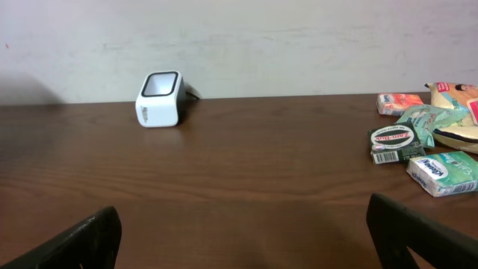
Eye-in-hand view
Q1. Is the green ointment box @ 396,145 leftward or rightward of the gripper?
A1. right

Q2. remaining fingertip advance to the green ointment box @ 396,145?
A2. 24.0 cm

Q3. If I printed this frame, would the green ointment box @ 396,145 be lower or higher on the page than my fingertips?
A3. higher

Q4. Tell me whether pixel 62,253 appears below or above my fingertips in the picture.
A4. below

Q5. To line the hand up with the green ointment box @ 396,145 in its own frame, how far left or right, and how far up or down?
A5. right 23.0 cm, down 8.9 cm

